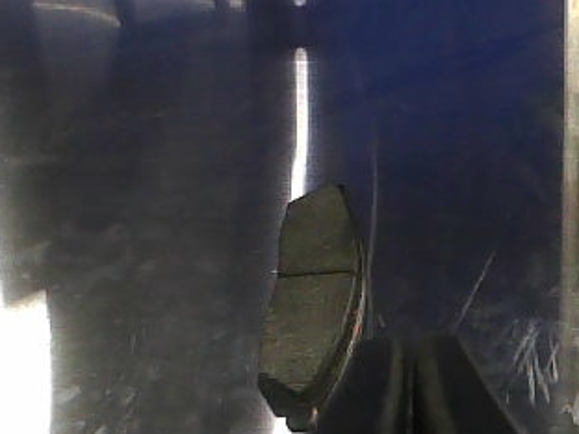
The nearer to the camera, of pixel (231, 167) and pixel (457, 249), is pixel (457, 249).
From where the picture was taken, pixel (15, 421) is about 38.0cm away.
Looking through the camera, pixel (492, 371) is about 34.6cm away.
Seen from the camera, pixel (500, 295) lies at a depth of 36.7cm.
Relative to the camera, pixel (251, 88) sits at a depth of 48.6cm.
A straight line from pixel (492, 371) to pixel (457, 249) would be 6.1cm long.
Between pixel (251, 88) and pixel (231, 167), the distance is 5.8cm.
